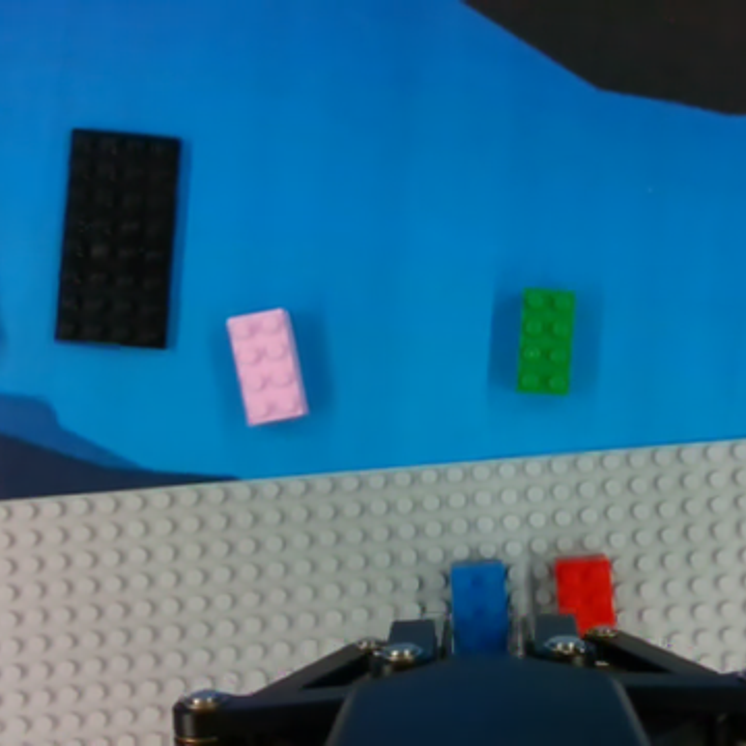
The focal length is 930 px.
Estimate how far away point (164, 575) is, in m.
0.280
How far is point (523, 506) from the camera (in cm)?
28.4
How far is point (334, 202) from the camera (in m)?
0.283
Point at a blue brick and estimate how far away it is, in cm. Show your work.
Location: (483, 593)
Edge pixels: (450, 610), (508, 607)
Apparent size = √((508 − 450)² + (610 − 607)²) = 58 px
Real size ≈ 1.7 cm
Distance from the camera = focal length × real size / apparent size = 930 × 1.7 / 58 = 27.3 cm
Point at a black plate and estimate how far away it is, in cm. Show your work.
Location: (119, 208)
Edge pixels: (112, 344), (127, 133)
Apparent size = √((127 − 112)² + (344 − 133)²) = 212 px
Real size ≈ 6.3 cm
Distance from the camera = focal length × real size / apparent size = 930 × 6.3 / 212 = 27.6 cm
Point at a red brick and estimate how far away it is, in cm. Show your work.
Location: (583, 591)
Edge pixels: (558, 596), (612, 591)
Apparent size = √((612 − 558)² + (596 − 591)²) = 54 px
Real size ≈ 1.6 cm
Distance from the camera = focal length × real size / apparent size = 930 × 1.6 / 54 = 27.6 cm
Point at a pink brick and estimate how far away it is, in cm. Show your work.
Location: (266, 367)
Edge pixels: (256, 313), (279, 421)
Apparent size = √((279 − 256)² + (421 − 313)²) = 110 px
Real size ≈ 3.2 cm
Distance from the camera = focal length × real size / apparent size = 930 × 3.2 / 110 = 27.1 cm
